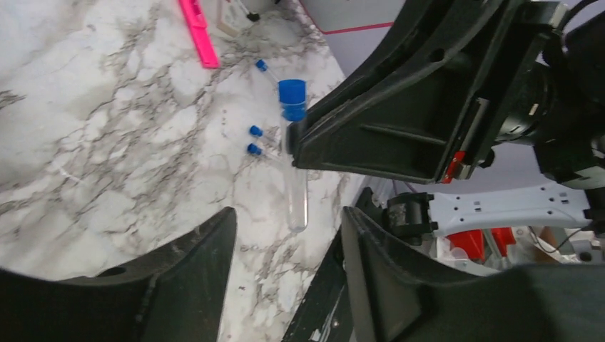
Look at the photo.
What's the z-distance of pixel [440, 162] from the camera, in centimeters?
Pixel [440, 162] sits about 16 centimeters away.
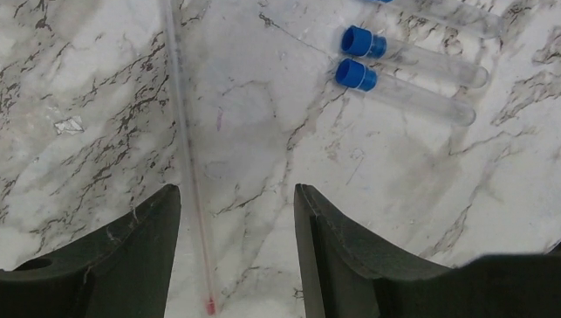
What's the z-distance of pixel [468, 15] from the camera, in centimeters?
Pixel [468, 15] sits about 20 centimeters away.
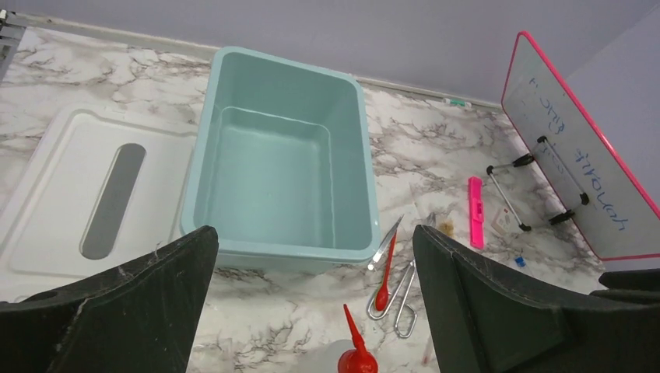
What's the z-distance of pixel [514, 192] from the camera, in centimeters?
Pixel [514, 192] sits about 74 centimeters away.
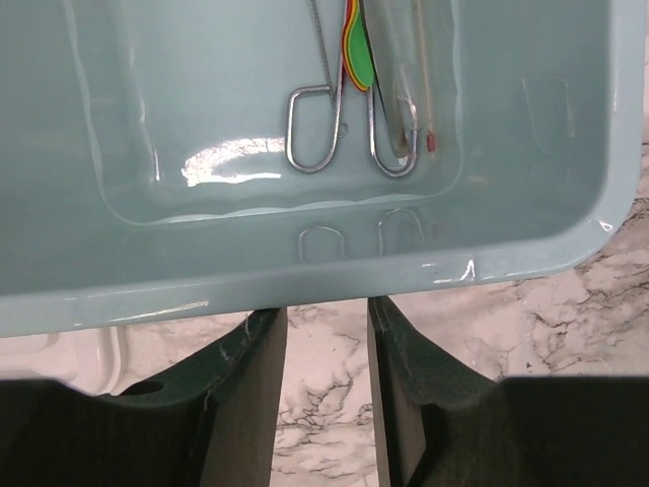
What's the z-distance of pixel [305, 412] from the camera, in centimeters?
Pixel [305, 412] sits about 29 centimeters away.
